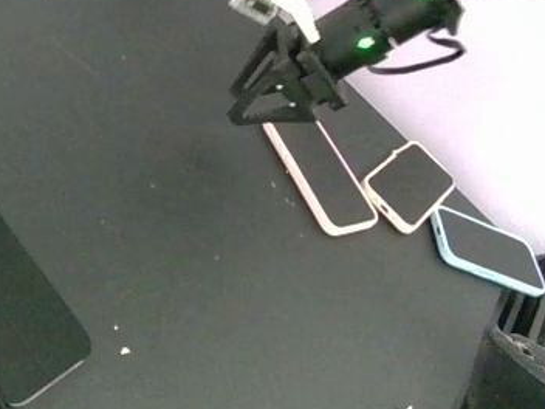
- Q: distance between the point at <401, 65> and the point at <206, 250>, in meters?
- Somewhere around 0.451 m.
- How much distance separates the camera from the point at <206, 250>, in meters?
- Roughly 0.516 m.
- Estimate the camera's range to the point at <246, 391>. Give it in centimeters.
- Somewhere near 46.3 cm.
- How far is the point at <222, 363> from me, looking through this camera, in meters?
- The point at <222, 363> sits about 0.465 m away.
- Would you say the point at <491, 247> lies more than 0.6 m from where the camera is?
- Yes
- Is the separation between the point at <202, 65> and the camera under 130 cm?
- Yes
